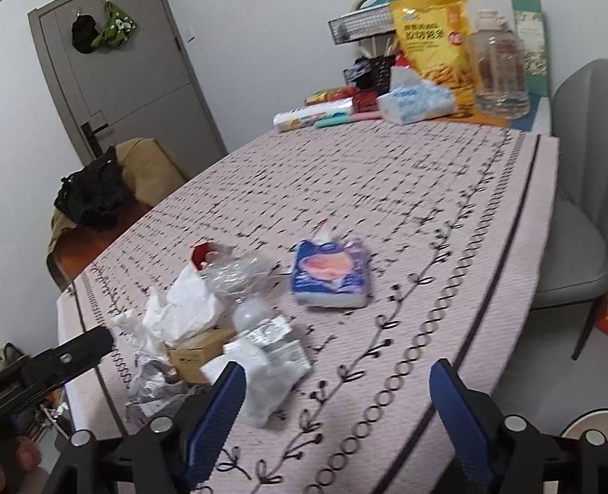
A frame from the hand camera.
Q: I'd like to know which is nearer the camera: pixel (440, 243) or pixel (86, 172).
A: Pixel (440, 243).
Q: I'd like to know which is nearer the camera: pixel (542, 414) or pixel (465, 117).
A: Pixel (465, 117).
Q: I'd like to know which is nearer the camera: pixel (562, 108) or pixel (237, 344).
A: Pixel (237, 344).
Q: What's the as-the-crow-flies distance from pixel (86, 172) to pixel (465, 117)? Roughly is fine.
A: 105 centimeters.
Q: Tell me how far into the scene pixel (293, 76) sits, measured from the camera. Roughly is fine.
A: 129 centimeters.
